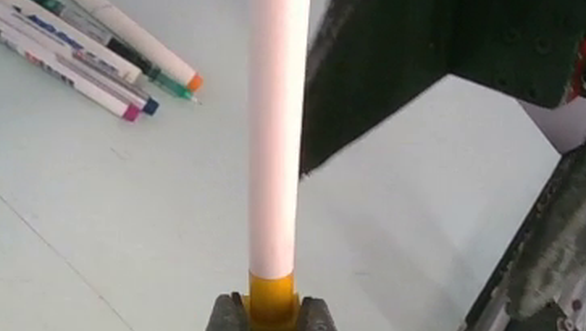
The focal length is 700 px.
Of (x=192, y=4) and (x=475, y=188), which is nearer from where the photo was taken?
(x=192, y=4)

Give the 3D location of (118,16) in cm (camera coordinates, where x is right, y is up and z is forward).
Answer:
(-10.3, 8.7, 41.7)

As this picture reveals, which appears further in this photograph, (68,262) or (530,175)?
(530,175)

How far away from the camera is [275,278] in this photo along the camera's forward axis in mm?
131

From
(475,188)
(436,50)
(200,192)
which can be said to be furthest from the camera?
(475,188)

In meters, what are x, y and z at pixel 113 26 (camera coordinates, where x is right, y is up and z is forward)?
(-0.106, 0.081, 0.417)

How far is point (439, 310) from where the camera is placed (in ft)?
1.557

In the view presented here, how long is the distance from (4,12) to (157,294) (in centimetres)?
17.2

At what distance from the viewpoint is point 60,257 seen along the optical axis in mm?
343

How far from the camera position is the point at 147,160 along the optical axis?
396 millimetres

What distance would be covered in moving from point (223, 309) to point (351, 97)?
71 millimetres

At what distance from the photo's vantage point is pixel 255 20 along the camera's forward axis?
0.374 feet

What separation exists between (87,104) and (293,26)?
0.302 meters

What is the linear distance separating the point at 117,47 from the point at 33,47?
5.0 centimetres

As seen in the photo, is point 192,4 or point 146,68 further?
point 192,4

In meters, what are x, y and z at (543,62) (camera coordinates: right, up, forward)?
(0.069, 0.028, 0.195)

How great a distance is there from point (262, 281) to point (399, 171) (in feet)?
1.287

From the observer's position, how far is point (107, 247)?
1.179ft

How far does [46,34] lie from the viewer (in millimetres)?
387

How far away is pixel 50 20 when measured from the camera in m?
0.391

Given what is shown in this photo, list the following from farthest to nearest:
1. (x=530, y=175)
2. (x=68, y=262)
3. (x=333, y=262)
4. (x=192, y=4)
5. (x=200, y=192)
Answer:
(x=530, y=175), (x=192, y=4), (x=333, y=262), (x=200, y=192), (x=68, y=262)

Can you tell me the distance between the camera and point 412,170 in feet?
1.715

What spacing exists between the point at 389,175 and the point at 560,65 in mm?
316
